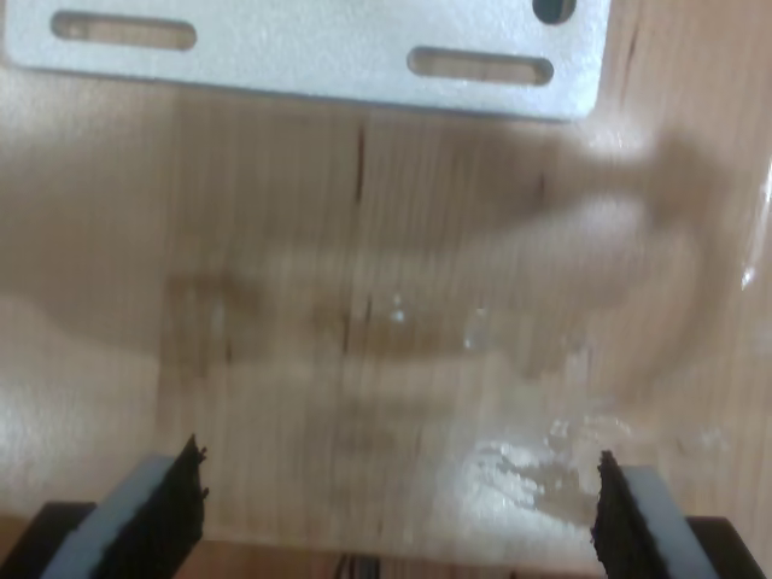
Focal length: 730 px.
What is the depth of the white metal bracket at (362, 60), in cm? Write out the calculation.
True size ≈ 12.6 cm
Edges: (11, 60), (601, 60)
Apparent size = 601 − 11 = 590 px
Depth = focal length × true size ÷ apparent size = 730 × 12.6 ÷ 590 = 15.6 cm
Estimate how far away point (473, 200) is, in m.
0.167
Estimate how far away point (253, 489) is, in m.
0.179
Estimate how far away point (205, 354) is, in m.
0.173
